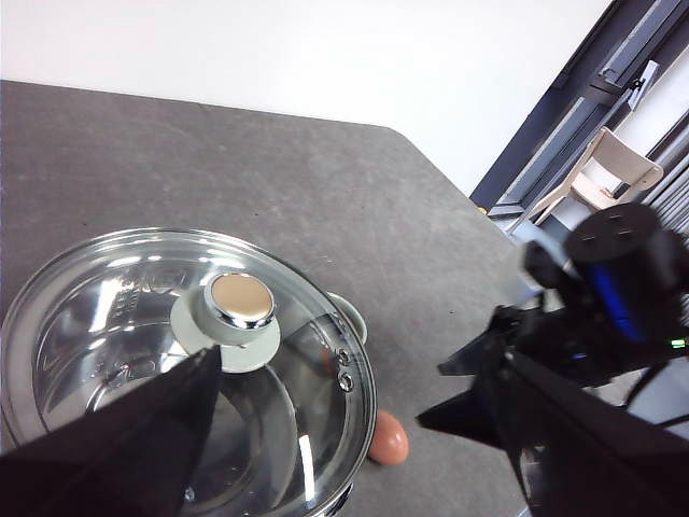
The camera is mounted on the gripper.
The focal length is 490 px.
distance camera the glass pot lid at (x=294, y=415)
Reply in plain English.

0.411m.

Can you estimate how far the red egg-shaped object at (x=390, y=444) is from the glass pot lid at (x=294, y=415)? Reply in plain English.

Estimated: 0.117m.

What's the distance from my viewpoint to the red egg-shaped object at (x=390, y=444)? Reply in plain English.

I'd say 0.475m.

